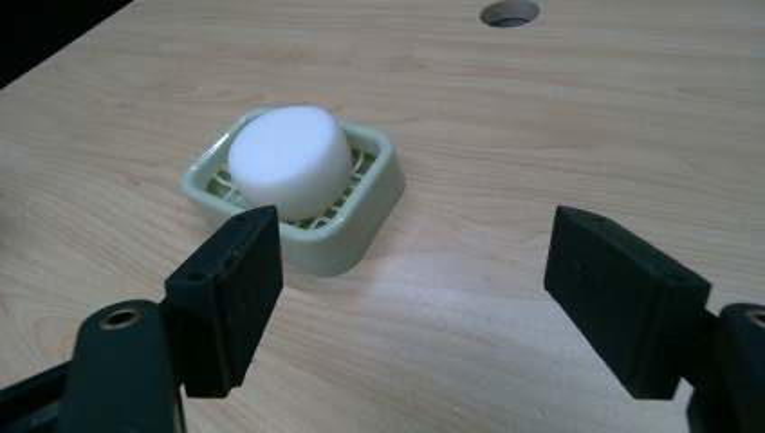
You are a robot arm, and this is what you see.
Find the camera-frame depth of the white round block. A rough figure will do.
8 inches.
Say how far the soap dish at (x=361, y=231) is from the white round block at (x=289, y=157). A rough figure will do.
2 inches.
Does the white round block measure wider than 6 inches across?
No.
